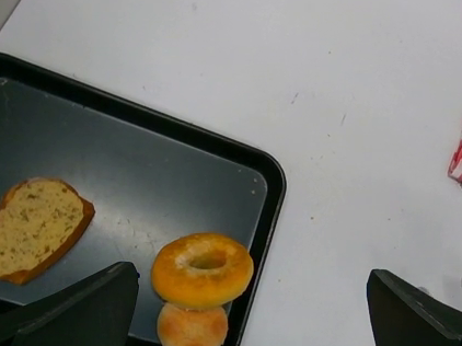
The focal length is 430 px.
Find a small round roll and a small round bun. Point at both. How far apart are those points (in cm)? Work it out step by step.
Small round roll: pixel (203, 270), depth ≈ 39.5 cm
Small round bun: pixel (191, 334), depth ≈ 40.6 cm
Offset in the image plane ≈ 6.3 cm
Depth offset = 40.6 − 39.5 = 1.1 cm
Straight-line distance = √(offset in the image plane² + depth offset²) = √(6.3² + 1.1²) = 6.4 cm
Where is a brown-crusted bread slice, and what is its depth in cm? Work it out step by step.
Location: (42, 217)
Opposite edges: (2, 200), (60, 258)
Apparent size = √((60 − 2)² + (258 − 200)²) = 82 px
Real size ≈ 7.3 cm
Depth = focal length × real size ÷ apparent size = 430 × 7.3 ÷ 82 = 38.3 cm
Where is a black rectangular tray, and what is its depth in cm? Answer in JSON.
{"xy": [163, 179], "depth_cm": 45.4}
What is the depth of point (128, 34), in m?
0.463
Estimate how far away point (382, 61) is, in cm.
53.8
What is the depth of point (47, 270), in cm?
41.5
